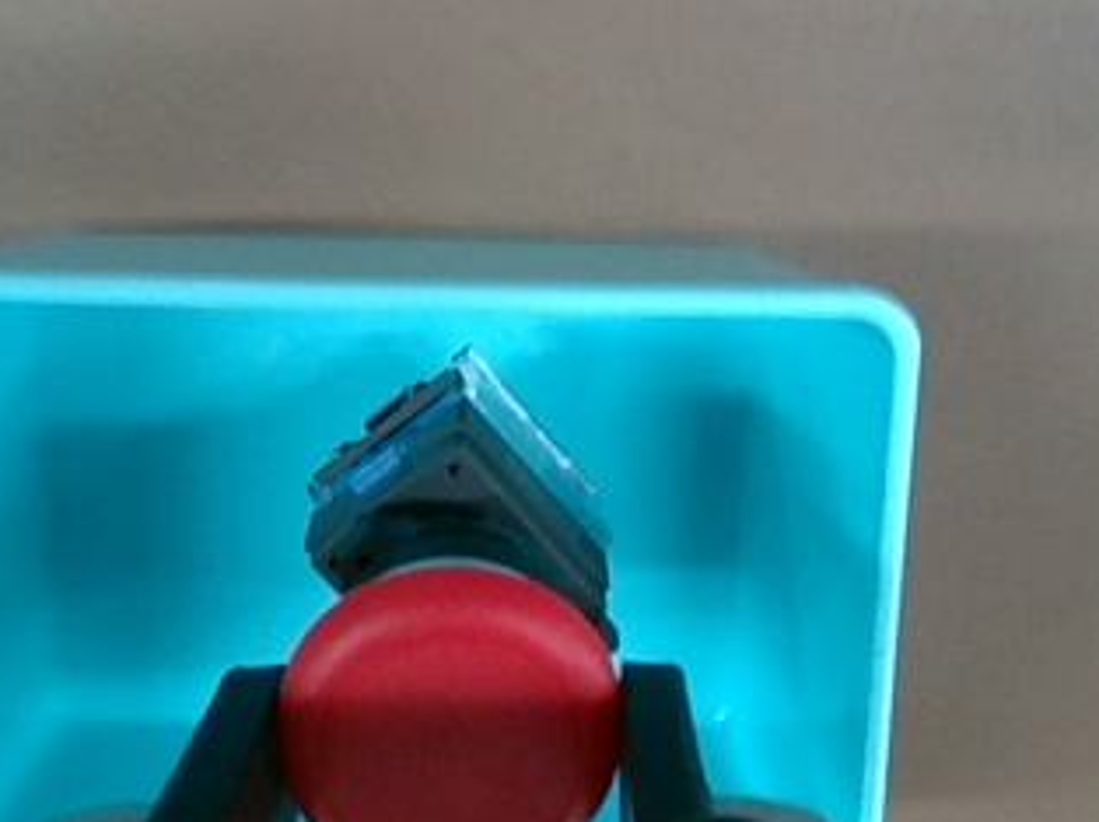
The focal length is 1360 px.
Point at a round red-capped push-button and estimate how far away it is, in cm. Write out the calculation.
Position in the image: (446, 697)
Edge pixels: (281, 725), (617, 725)
Size in the image = 617 − 281 = 336 px
Physical size ≈ 3.6 cm
Distance = focal length × physical size ÷ size in the image = 1360 × 3.6 ÷ 336 = 14.6 cm
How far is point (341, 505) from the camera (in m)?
0.176
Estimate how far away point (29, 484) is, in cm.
23.3
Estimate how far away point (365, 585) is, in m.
0.150
